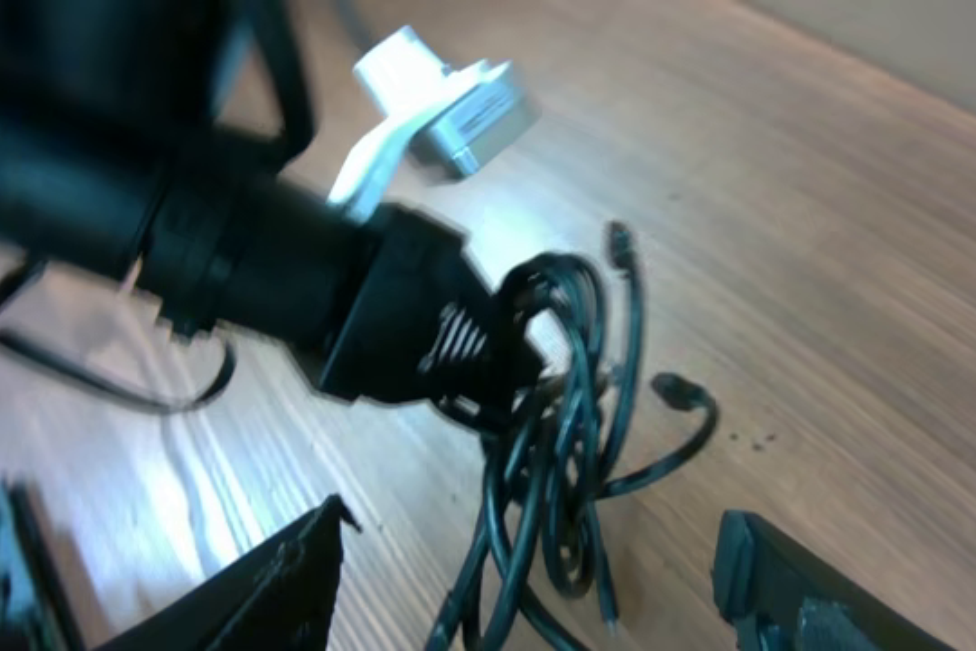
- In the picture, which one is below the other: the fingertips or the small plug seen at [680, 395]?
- The fingertips
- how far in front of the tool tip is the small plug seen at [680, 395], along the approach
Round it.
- 27 cm
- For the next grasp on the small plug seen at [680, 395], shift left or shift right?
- Right
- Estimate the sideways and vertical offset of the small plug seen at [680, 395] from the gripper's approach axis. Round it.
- 10 cm right, 14 cm down
